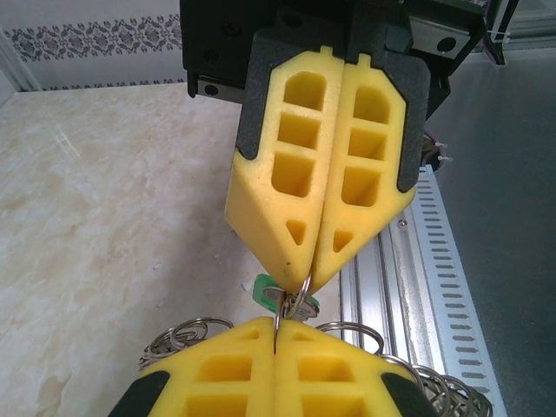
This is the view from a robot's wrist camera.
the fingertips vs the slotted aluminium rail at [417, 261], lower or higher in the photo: Lower.
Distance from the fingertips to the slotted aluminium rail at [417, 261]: 12.7 in.
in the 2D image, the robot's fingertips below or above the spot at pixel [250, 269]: Below.
